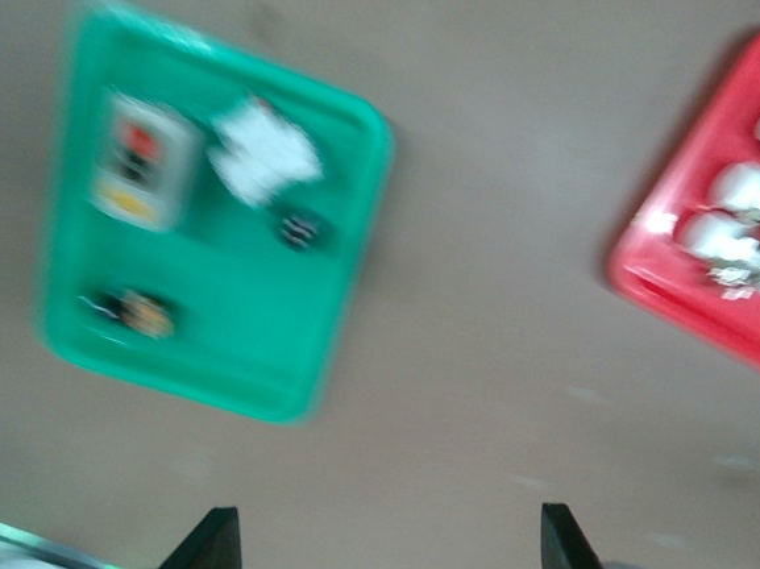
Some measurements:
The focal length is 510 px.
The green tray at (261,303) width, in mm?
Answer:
Around 272mm across.
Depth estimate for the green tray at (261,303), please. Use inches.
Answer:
Roughly 20in.
